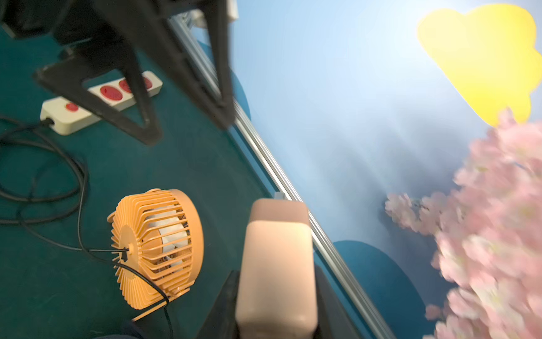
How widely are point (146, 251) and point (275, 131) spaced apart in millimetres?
447

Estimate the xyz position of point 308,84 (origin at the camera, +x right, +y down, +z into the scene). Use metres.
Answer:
(0.096, -0.203, 0.545)

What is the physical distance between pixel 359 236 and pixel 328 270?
4.73 inches

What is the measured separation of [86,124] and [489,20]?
2.451 feet

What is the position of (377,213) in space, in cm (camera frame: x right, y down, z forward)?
(25.3, 9.7, 50.8)

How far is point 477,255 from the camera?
0.690ft

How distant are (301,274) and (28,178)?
1.374 feet

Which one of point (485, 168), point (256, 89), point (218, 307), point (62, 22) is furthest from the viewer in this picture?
point (256, 89)

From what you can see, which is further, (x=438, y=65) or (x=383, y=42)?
(x=383, y=42)

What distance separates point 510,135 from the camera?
0.225m

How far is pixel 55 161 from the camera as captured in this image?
0.323 m

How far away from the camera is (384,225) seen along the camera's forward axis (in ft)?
1.652

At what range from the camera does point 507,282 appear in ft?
0.659

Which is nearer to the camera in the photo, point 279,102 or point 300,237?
point 300,237

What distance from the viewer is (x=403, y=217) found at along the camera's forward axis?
0.459 metres

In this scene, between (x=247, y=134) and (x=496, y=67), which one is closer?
(x=496, y=67)

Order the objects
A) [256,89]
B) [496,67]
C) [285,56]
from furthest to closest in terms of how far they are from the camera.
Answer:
[256,89]
[285,56]
[496,67]

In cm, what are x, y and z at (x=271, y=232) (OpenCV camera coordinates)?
(0.0, 2.2, 8.0)

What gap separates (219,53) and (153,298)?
0.259 m

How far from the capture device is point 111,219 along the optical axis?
0.325 metres

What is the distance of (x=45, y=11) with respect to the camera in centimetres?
9.9

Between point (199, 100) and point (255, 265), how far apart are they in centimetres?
9.1

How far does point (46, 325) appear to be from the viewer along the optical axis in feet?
0.766
